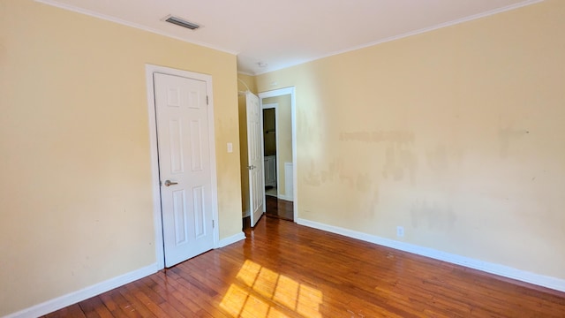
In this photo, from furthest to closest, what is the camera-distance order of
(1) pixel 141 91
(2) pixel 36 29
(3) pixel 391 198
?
(3) pixel 391 198, (1) pixel 141 91, (2) pixel 36 29

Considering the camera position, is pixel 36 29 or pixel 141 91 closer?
pixel 36 29

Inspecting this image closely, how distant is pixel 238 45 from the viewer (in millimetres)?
3273

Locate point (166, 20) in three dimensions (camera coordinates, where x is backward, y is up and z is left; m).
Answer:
(-2.54, 1.31, 1.10)

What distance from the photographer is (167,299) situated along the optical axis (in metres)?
2.39

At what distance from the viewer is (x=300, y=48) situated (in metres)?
3.41

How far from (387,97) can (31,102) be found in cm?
347

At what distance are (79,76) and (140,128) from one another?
0.65 meters

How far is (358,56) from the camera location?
3473mm

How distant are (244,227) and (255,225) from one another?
0.18 meters

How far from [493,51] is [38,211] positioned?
4.27 meters

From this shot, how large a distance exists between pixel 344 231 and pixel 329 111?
172cm

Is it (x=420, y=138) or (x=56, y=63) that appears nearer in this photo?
(x=56, y=63)

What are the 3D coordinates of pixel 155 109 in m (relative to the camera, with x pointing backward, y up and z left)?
(-2.80, 0.51, 1.32)

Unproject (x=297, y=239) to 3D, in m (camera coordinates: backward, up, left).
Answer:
(-3.71, -1.12, -0.20)

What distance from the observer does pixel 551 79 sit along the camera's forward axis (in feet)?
7.66

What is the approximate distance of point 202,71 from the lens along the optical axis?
322cm

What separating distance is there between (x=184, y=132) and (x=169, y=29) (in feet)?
3.53

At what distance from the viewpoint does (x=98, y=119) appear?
245 cm

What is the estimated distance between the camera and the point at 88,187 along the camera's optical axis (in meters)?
2.41

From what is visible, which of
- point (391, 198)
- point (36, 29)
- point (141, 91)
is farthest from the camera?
point (391, 198)

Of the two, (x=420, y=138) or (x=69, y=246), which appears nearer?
(x=69, y=246)

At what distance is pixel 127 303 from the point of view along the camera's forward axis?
92.7 inches
